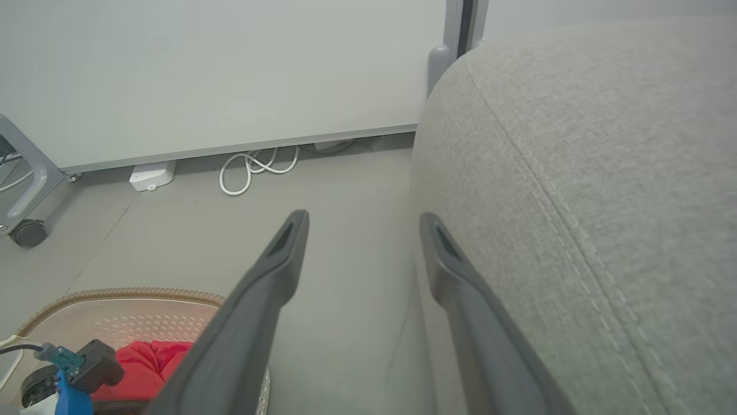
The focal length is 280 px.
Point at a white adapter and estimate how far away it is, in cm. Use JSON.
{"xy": [151, 176], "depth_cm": 70.0}
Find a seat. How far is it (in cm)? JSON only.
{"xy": [576, 173], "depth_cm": 12.6}
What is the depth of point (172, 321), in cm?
35.3
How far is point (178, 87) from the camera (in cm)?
55.7
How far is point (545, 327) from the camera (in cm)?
10.7
